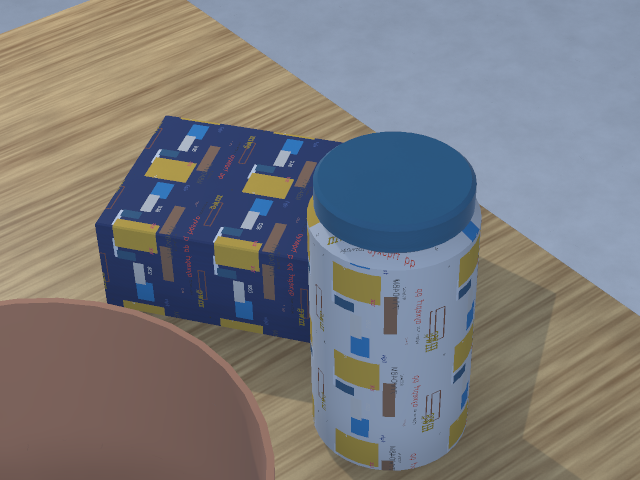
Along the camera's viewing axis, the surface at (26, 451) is 24.8 inches out.
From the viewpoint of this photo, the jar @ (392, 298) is 22.8 inches away.
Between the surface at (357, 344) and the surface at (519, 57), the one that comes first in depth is the surface at (357, 344).
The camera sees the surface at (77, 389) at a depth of 24.0 inches.
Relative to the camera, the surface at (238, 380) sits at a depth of 21.3 inches.
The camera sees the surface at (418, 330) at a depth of 23.3 inches.
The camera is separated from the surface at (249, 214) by 28.1 inches.
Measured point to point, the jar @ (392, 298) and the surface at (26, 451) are 7.3 inches apart.
